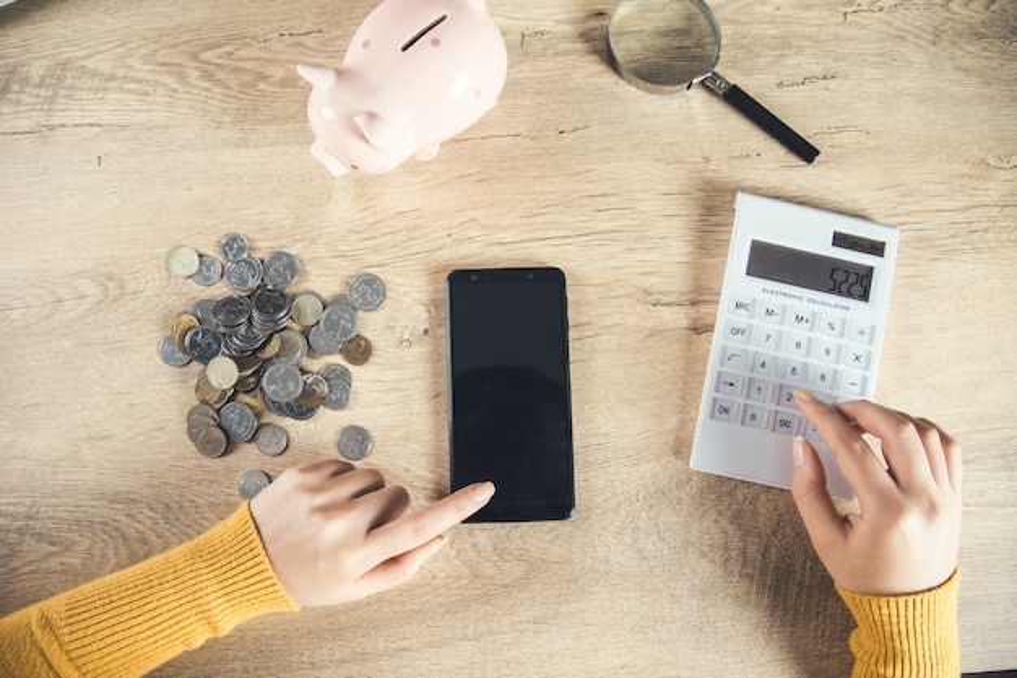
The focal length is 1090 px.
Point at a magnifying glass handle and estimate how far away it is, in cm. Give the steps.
Position in the image: (762, 117)
Edge pixels: (707, 75), (814, 158)
Apparent span = √((814 − 707)² + (158 − 75)²) = 135 px
True span ≈ 8.5 cm
Distance = focal length × true span / apparent span = 1090 × 8.5 / 135 = 68.6 cm
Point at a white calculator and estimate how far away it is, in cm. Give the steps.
Position in the image: (790, 334)
Edge pixels: (744, 477), (832, 213)
Apparent span = √((832 − 744)² + (477 − 213)²) = 278 px
True span ≈ 17.0 cm
Distance = focal length × true span / apparent span = 1090 × 17.0 / 278 = 66.7 cm
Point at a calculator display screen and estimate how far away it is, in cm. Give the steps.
Position in the image: (809, 270)
Edge pixels: (749, 257), (871, 285)
Apparent span = √((871 − 749)² + (285 − 257)²) = 125 px
True span ≈ 7.7 cm
Distance = focal length × true span / apparent span = 1090 × 7.7 / 125 = 67.1 cm
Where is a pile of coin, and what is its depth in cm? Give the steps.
Position in the image: (267, 348)
Edge pixels: (221, 241), (351, 459)
Apparent span = √((351 − 221)² + (459 − 241)²) = 254 px
True span ≈ 15.4 cm
Distance = focal length × true span / apparent span = 1090 × 15.4 / 254 = 66.1 cm
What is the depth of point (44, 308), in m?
0.669
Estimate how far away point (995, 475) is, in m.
0.675
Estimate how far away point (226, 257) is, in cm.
67.0
